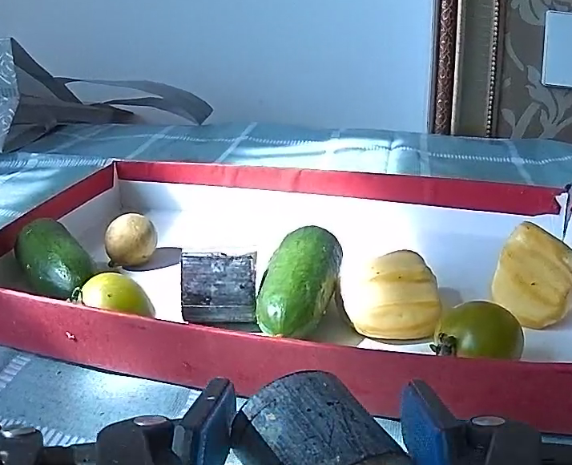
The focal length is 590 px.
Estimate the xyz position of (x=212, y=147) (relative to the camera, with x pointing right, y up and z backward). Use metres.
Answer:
(-0.071, 0.082, -0.572)

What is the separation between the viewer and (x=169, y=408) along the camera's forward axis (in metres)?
0.225

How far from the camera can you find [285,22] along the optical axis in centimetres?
72.0

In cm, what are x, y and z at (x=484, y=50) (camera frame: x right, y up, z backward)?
(22.3, 20.8, -63.6)

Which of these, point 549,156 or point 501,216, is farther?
point 549,156

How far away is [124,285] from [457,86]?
522 millimetres

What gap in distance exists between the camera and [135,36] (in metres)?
0.772

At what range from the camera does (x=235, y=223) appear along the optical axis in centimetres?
37.9

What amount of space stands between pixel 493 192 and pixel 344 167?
0.173 meters

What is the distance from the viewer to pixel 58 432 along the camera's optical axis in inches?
8.25

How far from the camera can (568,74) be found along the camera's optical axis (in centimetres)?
62.9

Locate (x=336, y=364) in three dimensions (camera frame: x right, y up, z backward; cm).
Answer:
(1.7, -4.6, -20.8)

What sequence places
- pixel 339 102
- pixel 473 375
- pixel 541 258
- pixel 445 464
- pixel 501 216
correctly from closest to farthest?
pixel 445 464
pixel 473 375
pixel 541 258
pixel 501 216
pixel 339 102

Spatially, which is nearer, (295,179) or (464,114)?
(295,179)

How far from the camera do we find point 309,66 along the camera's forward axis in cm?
73.1

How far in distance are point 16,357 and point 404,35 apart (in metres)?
0.584

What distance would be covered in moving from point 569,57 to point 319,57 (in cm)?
30.4

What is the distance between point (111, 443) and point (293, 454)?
43mm

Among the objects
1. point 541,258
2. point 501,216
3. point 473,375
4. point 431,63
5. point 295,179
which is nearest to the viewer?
point 473,375

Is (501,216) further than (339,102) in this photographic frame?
No

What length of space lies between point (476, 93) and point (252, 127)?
0.259 meters

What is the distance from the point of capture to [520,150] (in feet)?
1.875

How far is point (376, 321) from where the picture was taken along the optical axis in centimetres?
25.9
